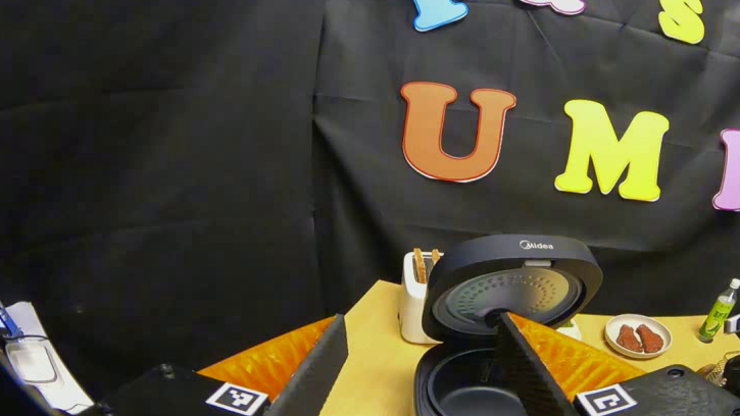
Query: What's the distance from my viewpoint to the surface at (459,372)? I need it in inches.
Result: 16.5 in
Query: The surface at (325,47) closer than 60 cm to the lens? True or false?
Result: false
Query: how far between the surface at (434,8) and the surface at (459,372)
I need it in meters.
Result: 0.999 m
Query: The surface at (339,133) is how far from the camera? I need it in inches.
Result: 36.2 in
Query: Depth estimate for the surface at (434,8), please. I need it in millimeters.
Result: 763 mm
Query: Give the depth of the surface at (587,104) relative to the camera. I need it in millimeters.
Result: 693 mm
